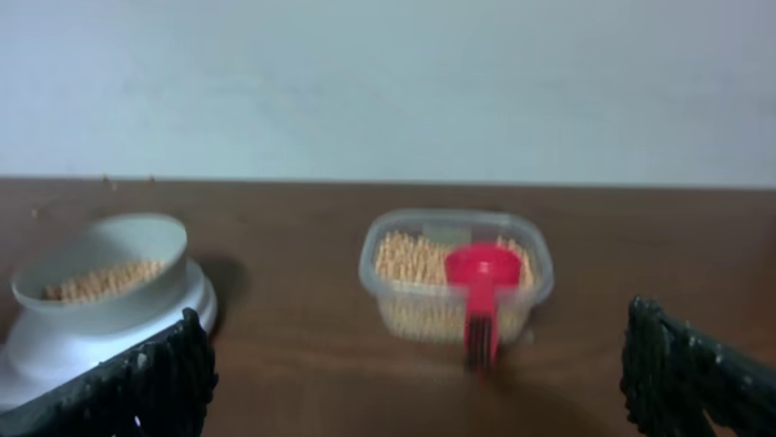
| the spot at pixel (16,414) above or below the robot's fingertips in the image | below |
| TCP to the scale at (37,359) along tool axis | 0.157m |
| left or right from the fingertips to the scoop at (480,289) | right |
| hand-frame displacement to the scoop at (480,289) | right by 0.054m, down by 0.120m, forward by 0.189m |
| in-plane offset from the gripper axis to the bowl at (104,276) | left by 0.269m, down by 0.140m |
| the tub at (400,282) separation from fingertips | 0.227m |
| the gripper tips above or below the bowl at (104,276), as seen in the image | below |
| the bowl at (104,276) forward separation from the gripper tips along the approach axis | 0.232m |
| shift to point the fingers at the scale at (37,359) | left by 0.274m, down by 0.161m |
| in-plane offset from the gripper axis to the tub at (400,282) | left by 0.007m, down by 0.118m |
